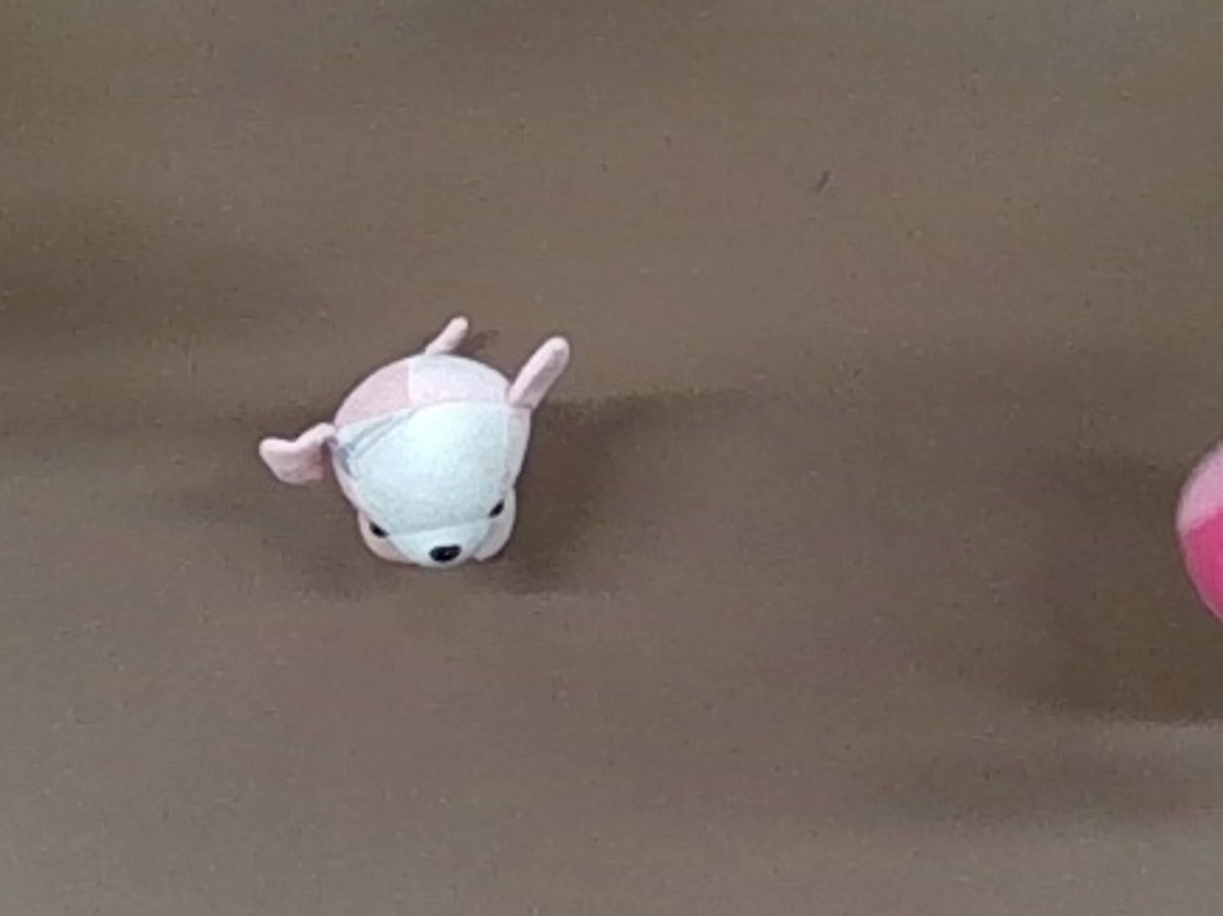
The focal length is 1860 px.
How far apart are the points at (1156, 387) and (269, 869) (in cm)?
60.4
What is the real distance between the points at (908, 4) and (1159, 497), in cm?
37.3
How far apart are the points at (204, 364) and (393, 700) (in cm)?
24.8
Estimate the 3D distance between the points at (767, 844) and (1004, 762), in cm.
14.3
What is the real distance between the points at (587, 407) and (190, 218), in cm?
28.9
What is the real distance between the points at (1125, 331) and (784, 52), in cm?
28.9
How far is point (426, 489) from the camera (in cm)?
95.3
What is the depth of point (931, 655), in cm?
108.5
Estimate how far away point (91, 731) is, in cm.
108.2
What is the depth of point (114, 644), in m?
1.10
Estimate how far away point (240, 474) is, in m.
1.14
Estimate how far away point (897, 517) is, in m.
1.12
